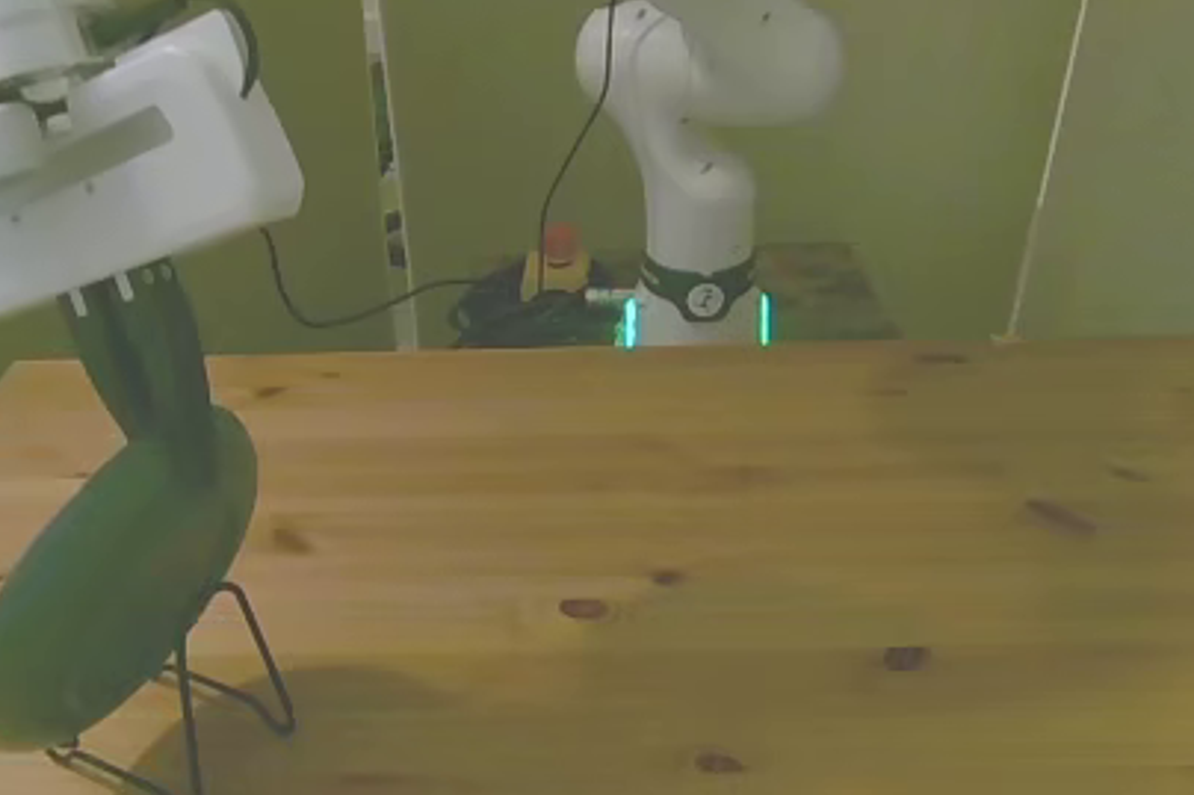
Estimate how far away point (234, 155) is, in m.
0.434
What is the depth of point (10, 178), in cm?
48.2
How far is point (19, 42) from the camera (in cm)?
43.8
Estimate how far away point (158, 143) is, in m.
0.445
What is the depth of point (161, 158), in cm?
44.6
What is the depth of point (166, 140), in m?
0.443
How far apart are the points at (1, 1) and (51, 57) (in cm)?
2.5
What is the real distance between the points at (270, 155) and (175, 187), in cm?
3.9
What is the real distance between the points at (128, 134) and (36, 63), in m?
0.041
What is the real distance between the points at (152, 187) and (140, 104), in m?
0.031
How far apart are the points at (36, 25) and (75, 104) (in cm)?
3.1
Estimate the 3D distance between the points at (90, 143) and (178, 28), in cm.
6.0
